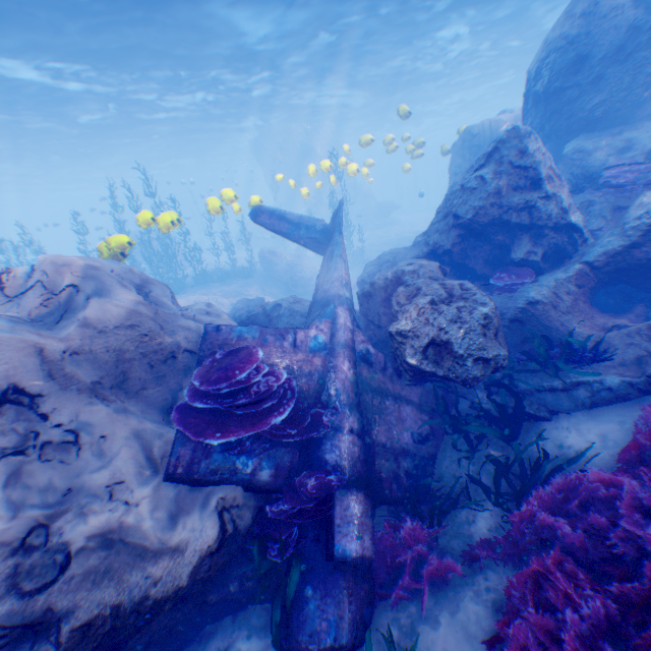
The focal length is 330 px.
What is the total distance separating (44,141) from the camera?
27.3m

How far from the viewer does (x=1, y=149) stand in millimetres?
27141

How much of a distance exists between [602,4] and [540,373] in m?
10.5

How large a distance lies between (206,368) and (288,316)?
4293 millimetres

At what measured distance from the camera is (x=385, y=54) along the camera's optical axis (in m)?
22.0

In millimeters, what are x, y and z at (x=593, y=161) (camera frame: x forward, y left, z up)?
(9336, -7688, 4712)

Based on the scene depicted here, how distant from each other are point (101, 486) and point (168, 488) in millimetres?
767

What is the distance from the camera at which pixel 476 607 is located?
151 inches

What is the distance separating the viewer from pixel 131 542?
12.1ft

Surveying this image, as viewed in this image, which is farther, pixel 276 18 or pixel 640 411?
pixel 276 18

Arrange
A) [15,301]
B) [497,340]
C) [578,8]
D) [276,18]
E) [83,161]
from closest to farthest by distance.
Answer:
1. [497,340]
2. [15,301]
3. [578,8]
4. [276,18]
5. [83,161]

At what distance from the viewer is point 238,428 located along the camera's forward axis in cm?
436

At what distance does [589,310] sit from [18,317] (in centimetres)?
1085

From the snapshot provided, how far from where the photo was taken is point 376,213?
38.5 metres

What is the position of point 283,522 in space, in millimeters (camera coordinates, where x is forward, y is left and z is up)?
(4551, 590, -2752)

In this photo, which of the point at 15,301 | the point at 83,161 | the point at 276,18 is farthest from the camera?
the point at 83,161

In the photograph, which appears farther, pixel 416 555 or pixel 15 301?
pixel 15 301

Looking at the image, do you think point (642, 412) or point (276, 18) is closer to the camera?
point (642, 412)

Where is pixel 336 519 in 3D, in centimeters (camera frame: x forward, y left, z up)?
(425, -14, -253)

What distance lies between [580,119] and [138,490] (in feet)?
47.2

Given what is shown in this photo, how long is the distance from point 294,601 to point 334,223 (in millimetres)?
8919

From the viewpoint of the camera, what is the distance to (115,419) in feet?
15.0

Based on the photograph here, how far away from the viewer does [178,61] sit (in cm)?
1803
